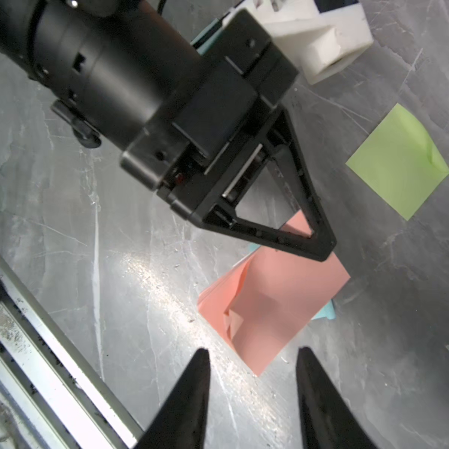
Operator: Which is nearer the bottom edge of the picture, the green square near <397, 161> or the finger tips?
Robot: The finger tips.
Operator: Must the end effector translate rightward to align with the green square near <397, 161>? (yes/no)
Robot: Yes.
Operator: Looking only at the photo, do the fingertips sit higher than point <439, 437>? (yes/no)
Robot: Yes.
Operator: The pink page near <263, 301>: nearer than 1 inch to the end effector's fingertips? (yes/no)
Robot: No.
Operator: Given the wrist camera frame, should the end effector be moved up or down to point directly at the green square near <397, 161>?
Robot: up
